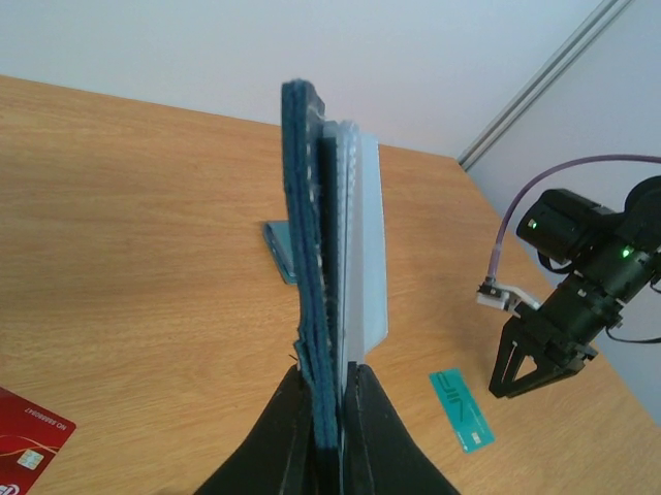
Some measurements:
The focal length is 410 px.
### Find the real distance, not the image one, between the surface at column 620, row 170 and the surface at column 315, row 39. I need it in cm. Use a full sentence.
The real-world distance between the surface at column 620, row 170 and the surface at column 315, row 39 is approximately 56.0 centimetres.

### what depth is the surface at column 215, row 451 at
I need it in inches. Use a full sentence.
The camera is separated from the surface at column 215, row 451 by 11.6 inches.

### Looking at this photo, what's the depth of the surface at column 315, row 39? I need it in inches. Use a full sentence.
The estimated depth of the surface at column 315, row 39 from the camera is 21.2 inches.

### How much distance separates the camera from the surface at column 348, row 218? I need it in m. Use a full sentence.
The depth of the surface at column 348, row 218 is 0.071 metres.

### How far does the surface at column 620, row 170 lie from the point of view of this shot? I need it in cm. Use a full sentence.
Relative to the camera, the surface at column 620, row 170 sits at a depth of 68.8 centimetres.

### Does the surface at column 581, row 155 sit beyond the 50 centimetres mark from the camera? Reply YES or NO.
YES

